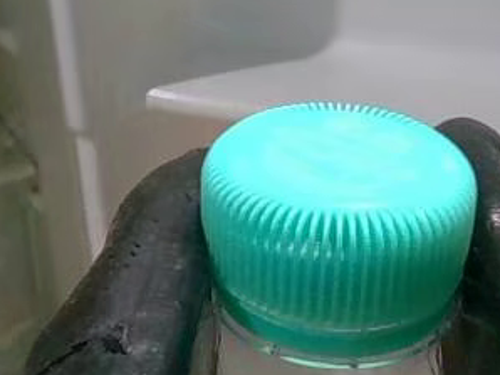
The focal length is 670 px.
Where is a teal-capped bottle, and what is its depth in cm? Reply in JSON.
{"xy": [338, 207], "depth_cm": 6.5}
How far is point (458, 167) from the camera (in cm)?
7.2
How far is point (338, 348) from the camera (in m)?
0.069
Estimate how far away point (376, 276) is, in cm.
6.5
